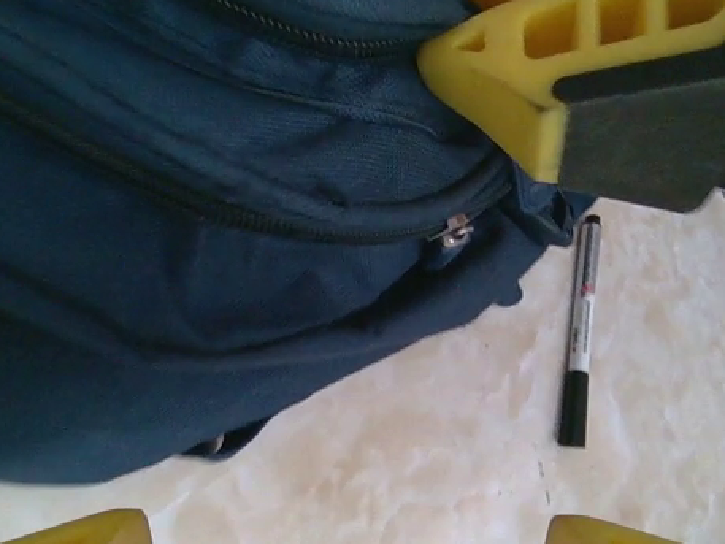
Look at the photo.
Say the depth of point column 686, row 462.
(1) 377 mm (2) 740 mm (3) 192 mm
1

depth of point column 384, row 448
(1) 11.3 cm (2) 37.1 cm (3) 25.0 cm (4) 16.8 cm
3

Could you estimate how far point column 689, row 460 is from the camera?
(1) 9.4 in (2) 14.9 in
2

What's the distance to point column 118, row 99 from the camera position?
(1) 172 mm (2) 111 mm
2

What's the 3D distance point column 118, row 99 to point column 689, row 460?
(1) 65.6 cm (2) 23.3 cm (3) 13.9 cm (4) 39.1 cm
4

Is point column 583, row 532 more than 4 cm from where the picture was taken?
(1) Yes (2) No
1

